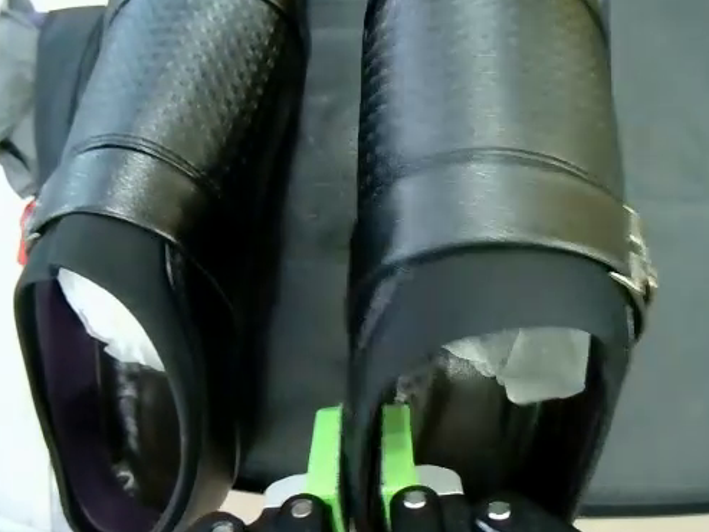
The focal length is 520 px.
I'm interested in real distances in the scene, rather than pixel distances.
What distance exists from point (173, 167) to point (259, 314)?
0.302 feet

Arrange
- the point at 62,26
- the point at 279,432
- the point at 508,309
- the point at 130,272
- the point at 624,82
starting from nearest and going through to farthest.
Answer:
the point at 508,309 < the point at 130,272 < the point at 624,82 < the point at 279,432 < the point at 62,26

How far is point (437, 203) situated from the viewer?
11.0 cm

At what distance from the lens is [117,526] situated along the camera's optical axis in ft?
0.497

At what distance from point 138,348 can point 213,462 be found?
0.155ft

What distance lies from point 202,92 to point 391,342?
10.2cm

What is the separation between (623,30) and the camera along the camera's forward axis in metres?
0.179

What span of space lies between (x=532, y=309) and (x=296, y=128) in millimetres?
142

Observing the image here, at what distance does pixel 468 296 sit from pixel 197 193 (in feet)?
0.282

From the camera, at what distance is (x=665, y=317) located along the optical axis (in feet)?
0.624

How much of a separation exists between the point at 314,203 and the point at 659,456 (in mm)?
190

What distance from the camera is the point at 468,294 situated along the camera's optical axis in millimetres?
99

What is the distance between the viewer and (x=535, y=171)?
11.0 cm

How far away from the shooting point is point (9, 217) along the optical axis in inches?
57.55

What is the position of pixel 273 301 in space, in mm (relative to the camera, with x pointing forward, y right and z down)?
(218, -34, 15)

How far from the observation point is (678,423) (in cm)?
19.4

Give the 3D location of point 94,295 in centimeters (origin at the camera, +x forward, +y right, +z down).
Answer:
(15.8, -8.6, 0.9)

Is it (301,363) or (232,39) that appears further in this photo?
(301,363)

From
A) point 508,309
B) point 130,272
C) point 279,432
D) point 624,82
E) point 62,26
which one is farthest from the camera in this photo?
point 62,26

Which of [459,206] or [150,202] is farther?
[150,202]

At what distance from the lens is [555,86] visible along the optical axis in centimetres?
12.2

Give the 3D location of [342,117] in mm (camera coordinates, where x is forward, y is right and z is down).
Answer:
(203, -5, -59)
